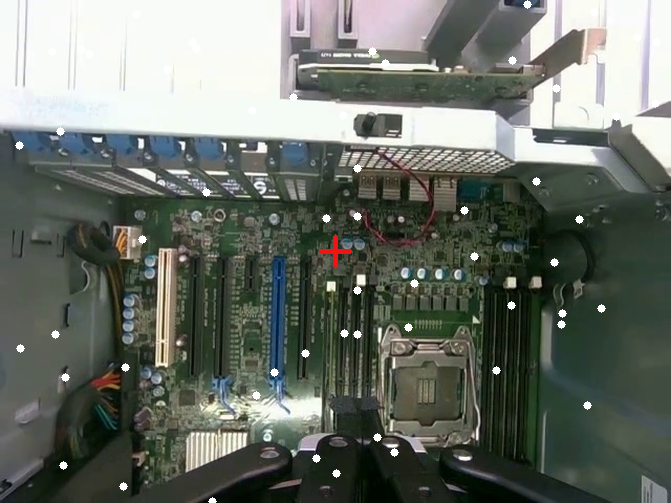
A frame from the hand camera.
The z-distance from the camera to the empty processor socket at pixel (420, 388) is 12.7 inches.
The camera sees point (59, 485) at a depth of 8.3 inches.
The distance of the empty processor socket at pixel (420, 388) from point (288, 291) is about 5.0 inches.
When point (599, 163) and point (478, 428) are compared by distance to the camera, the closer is point (599, 163).
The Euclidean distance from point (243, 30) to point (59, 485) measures 12.9 inches.
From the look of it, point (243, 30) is 12.9 inches from the camera.
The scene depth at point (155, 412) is 12.3 inches.
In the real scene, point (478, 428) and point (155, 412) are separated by 9.8 inches, point to point.
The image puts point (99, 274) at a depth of 11.5 inches.
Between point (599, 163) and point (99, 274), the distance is 12.4 inches.
